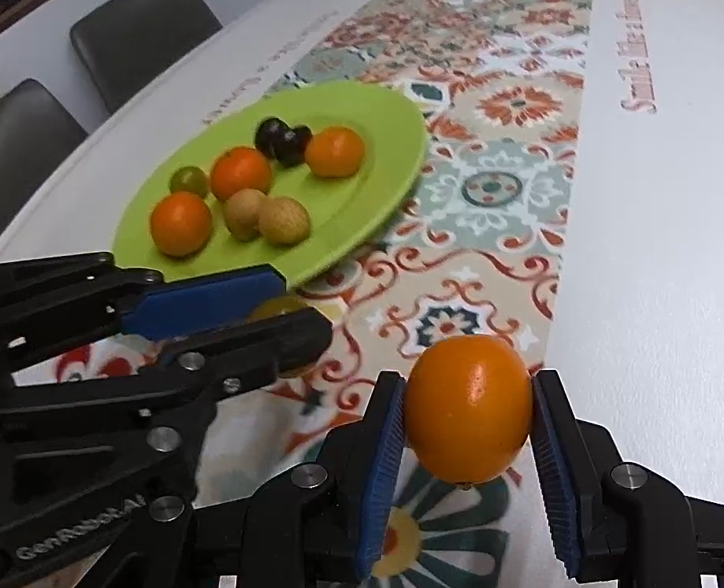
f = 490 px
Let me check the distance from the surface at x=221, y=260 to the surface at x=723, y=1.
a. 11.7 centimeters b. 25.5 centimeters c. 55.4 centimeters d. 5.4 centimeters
c

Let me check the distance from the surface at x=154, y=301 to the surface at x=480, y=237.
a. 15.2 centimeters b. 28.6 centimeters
a

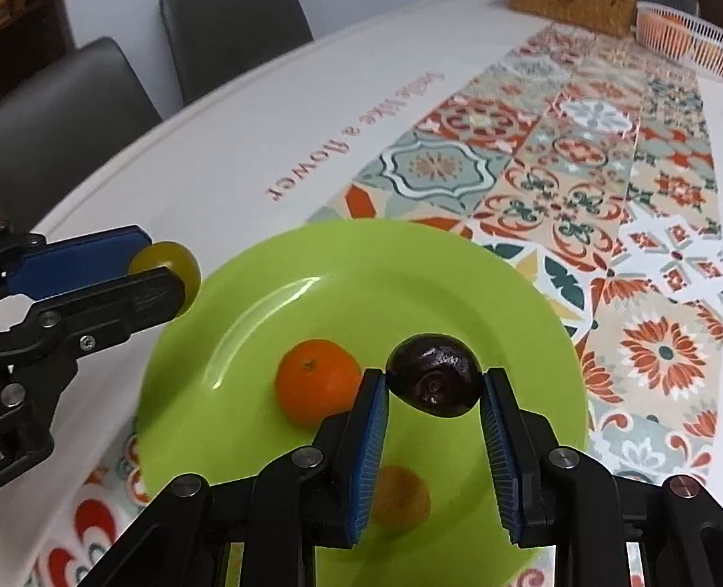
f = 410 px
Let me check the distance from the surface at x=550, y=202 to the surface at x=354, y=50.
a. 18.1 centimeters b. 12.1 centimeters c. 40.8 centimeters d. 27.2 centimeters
c

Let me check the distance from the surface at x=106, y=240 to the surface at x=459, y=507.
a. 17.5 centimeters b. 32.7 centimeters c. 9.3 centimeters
a

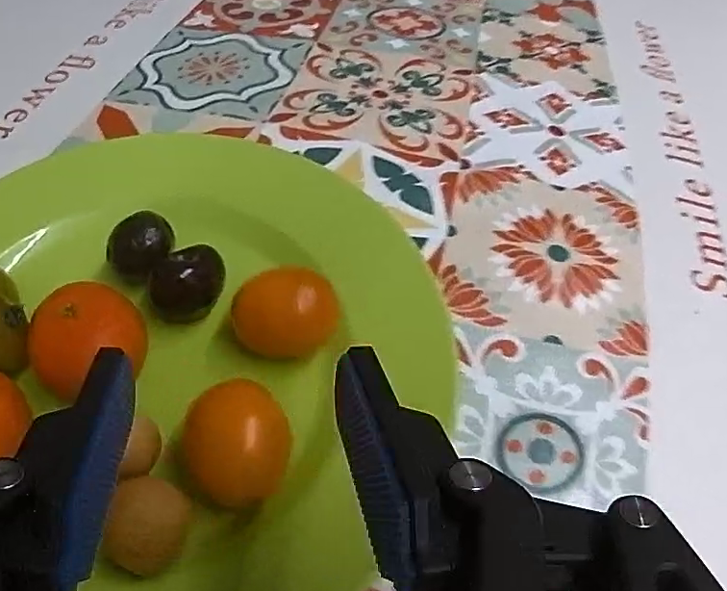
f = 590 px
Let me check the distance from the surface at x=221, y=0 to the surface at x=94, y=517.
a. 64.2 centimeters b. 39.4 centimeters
b

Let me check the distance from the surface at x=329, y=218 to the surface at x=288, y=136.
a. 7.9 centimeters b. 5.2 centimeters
a

